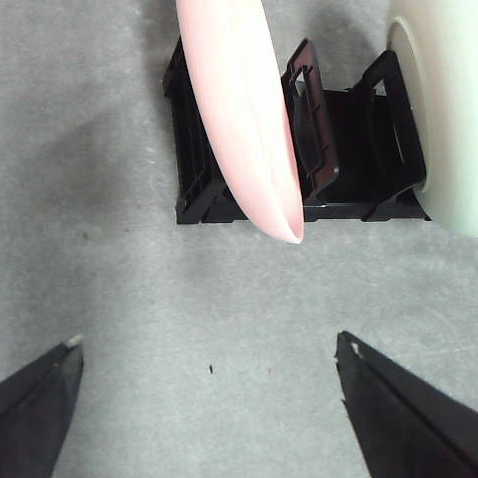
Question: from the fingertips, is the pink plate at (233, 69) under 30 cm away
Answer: Yep.

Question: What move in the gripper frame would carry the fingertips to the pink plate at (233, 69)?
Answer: 0.9 cm to the right, 7.1 cm up, 10.1 cm forward.

